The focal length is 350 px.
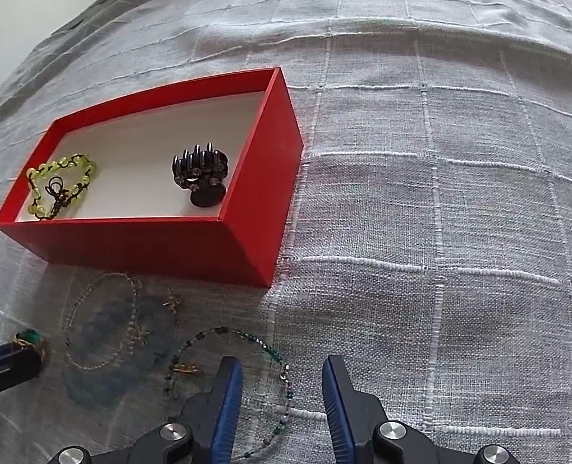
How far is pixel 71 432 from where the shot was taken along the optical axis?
0.455 ft

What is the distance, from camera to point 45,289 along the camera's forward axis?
0.198 metres

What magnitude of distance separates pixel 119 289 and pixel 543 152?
0.269 meters

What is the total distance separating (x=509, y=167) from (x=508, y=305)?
0.279ft

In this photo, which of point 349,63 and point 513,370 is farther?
point 349,63

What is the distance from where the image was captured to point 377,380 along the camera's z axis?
0.129 m

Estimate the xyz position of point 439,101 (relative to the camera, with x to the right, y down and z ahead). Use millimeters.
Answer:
(102, -91, 205)

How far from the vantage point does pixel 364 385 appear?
129 millimetres

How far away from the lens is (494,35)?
21.8 centimetres

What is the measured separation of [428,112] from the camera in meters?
0.201

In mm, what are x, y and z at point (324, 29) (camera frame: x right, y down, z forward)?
(33, -179, 267)

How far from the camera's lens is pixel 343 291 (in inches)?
5.88

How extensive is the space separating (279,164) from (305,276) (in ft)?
0.178

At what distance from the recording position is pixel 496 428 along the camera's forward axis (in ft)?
0.338

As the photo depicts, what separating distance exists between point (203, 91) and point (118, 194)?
71 mm

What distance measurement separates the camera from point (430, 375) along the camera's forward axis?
124 mm

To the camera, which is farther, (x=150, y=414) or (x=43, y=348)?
(x=43, y=348)

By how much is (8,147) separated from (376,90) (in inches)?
18.18

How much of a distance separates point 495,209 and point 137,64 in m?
0.388

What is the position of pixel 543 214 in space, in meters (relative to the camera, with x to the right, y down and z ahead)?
(0.137, -0.014, 0.148)

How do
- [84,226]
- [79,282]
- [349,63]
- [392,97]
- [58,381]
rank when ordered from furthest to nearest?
[349,63], [392,97], [79,282], [58,381], [84,226]

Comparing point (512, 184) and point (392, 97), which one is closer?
point (512, 184)

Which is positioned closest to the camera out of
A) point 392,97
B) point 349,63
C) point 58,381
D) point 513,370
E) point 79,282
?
point 513,370
